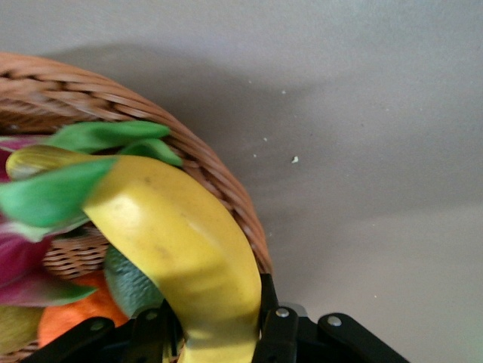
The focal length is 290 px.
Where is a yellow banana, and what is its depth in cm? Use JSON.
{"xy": [167, 223], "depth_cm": 10.3}
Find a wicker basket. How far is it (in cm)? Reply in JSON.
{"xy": [46, 94], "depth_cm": 12.9}
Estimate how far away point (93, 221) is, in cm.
10.4
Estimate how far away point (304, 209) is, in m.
0.219
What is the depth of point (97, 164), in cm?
10.2
